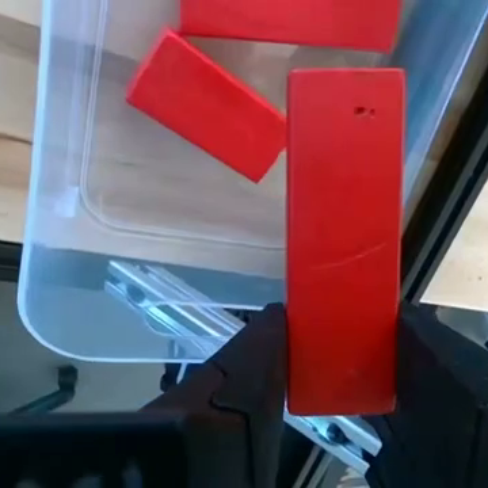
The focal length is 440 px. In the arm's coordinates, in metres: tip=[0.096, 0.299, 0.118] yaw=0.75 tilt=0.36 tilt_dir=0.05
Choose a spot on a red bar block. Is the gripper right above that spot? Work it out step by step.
Red bar block: pixel (357, 25)
Spot straight below the gripper: (337, 320)
Error right in the picture ~ 0.046 m
Error up in the picture ~ 0.051 m
Picture right, in the arm's axes = (cos(yaw), sin(yaw)) = (cos(0.75), sin(0.75)) = (0.732, 0.682)
Picture up, in the arm's axes = (-sin(yaw), cos(yaw)) = (-0.682, 0.732)
Move = error right * picture right + error up * picture up = 0.046 * (0.732, 0.682) + 0.051 * (-0.682, 0.732) = (-0.001, 0.069) m
New position = tip + move = (0.096, 0.299) + (-0.001, 0.069) = (0.095, 0.368) m
Length of the move = sqrt((-0.001)**2 + 0.069**2) = 0.069 m
Lined up (within 0.02 m)? 0.069 >= 0.02, so no
